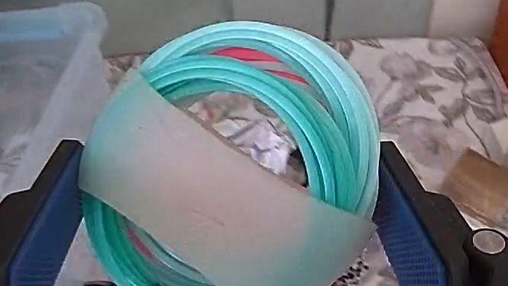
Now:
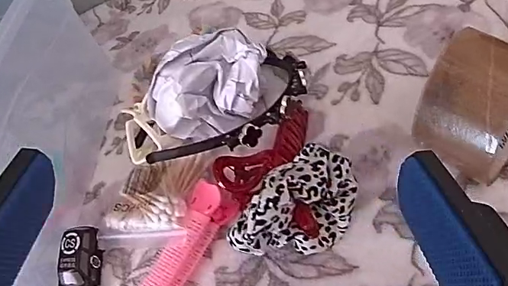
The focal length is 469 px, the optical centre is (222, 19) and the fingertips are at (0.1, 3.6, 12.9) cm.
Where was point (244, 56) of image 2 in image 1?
[276, 147]
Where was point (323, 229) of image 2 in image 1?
out of view
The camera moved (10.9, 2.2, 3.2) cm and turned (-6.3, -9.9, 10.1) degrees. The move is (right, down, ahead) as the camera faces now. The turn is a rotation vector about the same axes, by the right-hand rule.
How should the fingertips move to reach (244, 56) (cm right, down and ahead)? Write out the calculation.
In image 1: (276, 147)
Lens distortion: small
Corrected for the turn = (276, 147) rotated by (6.3, 9.9, -10.1) degrees = (376, 78)
Parallax in x = 376 - 244 = 132 px
Pixels from centre = 376 - 222 = 154 px
Depth = (focal length * move right - pixels from centre * move ahead) / parallax = (469 * 10.9 - 154 * 3.2) / 132 = (5112.1 - 492.8) / 132 = 4619.3 / 132 = 35.0 cm
Right of the camera = (x - centre x) * depth / focal length = (244 - 222) * 35.0 / 469 = 1.6 cm
Down from the camera = (y - centre y) * depth / focal length = (56 - 19) * 35.0 / 469 = 2.8 cm
From the fingertips = (right, down, depth) - fingertips = (1.6, 2.8, 35.0) - (0.1, 3.6, 12.9) = (1.5, -0.8, 22.1) cm
Between the fingers? no
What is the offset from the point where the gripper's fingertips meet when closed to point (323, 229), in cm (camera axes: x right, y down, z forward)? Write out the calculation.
In image 1: out of view, so can't triangulate
Depth ~ 26.9 cm
Right of the camera ~ 6.4 cm
Down from the camera ~ 13.1 cm
From the fingertips = (right, down, depth) - fingertips = (6.4, 13.1, 26.9) - (0.1, 3.6, 12.9) = (6.3, 9.5, 14.0) cm
Between the fingers? no
